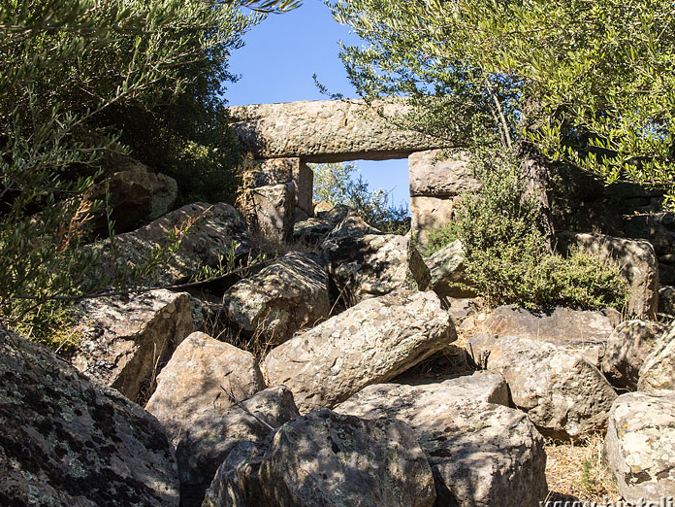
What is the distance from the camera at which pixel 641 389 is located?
6.59 m

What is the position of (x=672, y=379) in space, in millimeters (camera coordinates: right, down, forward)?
(3363, 1260, 6351)

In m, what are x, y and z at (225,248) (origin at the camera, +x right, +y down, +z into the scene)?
(-1.70, -0.08, 9.77)

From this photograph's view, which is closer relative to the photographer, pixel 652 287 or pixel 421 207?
pixel 652 287

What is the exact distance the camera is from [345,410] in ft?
19.8

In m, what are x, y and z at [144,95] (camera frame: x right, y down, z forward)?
(-2.98, -2.45, 9.97)

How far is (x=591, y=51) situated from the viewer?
21.8 feet

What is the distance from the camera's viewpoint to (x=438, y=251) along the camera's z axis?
11.5m

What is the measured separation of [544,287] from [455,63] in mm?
4170

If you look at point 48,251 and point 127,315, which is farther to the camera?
point 127,315

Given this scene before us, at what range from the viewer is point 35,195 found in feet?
11.8

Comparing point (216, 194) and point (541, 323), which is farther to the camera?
point (216, 194)

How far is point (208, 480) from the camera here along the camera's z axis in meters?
4.88

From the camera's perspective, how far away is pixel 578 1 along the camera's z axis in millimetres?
6566

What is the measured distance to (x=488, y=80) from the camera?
36.4 ft

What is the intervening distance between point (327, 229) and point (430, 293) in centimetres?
621

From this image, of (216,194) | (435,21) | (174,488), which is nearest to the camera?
(174,488)

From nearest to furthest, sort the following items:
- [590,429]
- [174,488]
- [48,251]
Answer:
[48,251]
[174,488]
[590,429]

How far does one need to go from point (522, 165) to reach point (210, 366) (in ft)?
22.1

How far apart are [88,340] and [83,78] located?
154 inches

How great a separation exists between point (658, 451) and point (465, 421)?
1595mm

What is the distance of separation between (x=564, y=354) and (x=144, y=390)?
460 centimetres

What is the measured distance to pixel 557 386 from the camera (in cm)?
666
